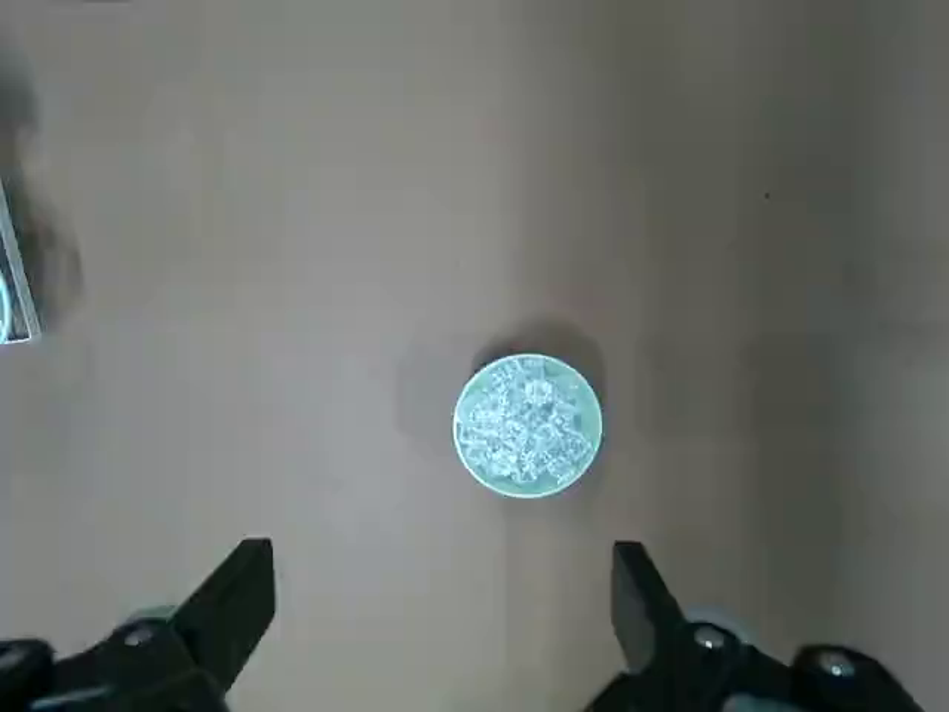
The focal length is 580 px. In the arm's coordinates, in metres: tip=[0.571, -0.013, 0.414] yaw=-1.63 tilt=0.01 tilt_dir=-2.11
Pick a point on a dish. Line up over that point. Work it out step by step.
Dish: pixel (530, 423)
Where the gripper would land: (470, 360)
Offset right in the picture ≈ 0.055 m
Offset up in the picture ≈ -0.054 m
Picture right, in the arm's axes = (cos(yaw), sin(yaw)) = (cos(-1.63), sin(-1.63)) = (-0.059, -0.998)
Picture up, in the arm's axes = (-sin(yaw), cos(yaw)) = (0.998, -0.059)
Move = offset right * picture right + offset up * picture up = 0.055 * (-0.059, -0.998) + (-0.054) * (0.998, -0.059) = (-0.057, -0.052) m
Target = tip + move = (0.571, -0.013) + (-0.057, -0.052) = (0.514, -0.065) m
Length of the move = sqrt((-0.057)^2 + (-0.052)^2) = 0.077 m
Lined up before the move (within 0.02 m)? 0.077 >= 0.02, so no
